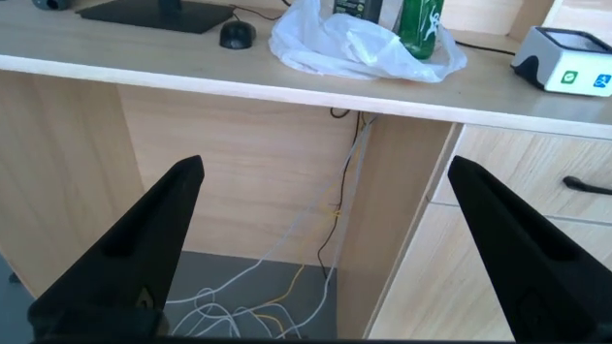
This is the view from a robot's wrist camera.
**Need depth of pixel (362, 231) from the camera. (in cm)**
~84.5cm.

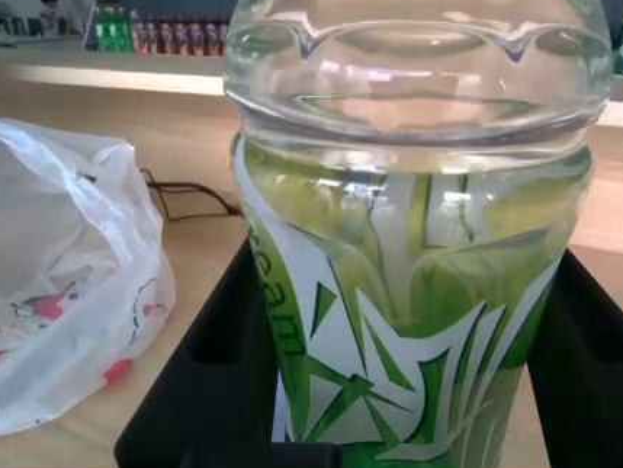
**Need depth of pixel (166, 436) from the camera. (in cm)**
~6.9cm.

